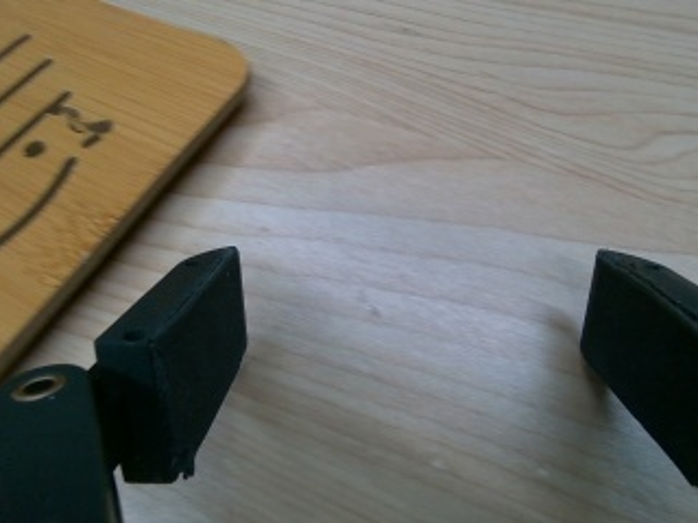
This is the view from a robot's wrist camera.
the spot at pixel column 221, row 497 depth (from camera): 9.4 cm
camera depth of the spot at pixel column 145, row 473: 6.8 cm
the spot at pixel column 223, row 232 vs the spot at pixel column 616, row 421 farther: the spot at pixel column 223, row 232
camera range to the spot at pixel column 513, row 295: 10.9 cm
estimated depth of the spot at pixel column 424, row 447: 9.5 cm
spatial distance the spot at pixel column 513, row 295 to the spot at pixel column 223, row 232: 7.4 cm
the spot at pixel column 690, row 299 depth: 6.7 cm
